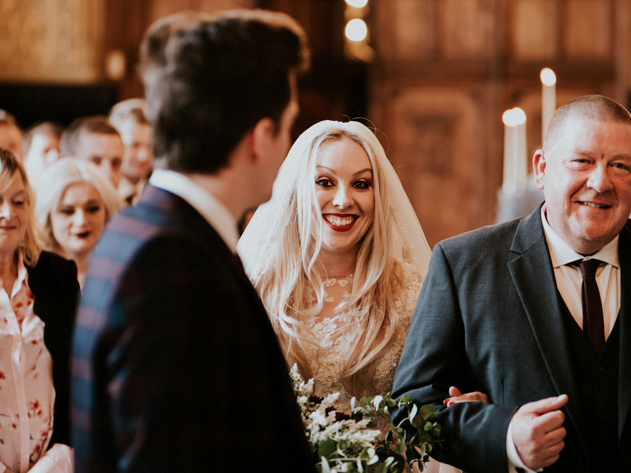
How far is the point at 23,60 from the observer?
29.1 ft

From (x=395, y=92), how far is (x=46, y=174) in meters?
5.09

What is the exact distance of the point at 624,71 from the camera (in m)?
8.86

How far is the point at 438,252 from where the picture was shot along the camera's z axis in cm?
261

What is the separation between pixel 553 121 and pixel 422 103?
22.2ft

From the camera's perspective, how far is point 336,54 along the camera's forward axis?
936cm

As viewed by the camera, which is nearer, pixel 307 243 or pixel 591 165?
pixel 591 165

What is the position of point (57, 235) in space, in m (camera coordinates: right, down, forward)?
(-1.20, 0.00, 4.59)

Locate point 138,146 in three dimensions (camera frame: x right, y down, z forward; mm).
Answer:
(-1136, -581, 6301)

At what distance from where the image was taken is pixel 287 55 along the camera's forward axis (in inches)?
68.3

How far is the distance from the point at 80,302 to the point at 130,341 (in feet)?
0.47

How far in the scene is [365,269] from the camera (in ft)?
10.6

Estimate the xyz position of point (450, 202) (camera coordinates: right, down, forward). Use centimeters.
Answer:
(129, -33, 924)

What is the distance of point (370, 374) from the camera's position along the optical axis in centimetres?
309

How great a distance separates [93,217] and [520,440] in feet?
9.33

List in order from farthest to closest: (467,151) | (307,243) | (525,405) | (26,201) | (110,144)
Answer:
(467,151) > (110,144) > (26,201) > (307,243) > (525,405)

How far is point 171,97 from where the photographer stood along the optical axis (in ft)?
5.43

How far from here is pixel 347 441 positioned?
2.39 metres

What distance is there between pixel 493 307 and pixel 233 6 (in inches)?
283

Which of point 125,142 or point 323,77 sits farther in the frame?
point 323,77

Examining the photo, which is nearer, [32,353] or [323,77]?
[32,353]

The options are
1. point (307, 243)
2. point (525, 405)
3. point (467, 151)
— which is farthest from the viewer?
point (467, 151)

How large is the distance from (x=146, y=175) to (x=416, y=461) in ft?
12.2
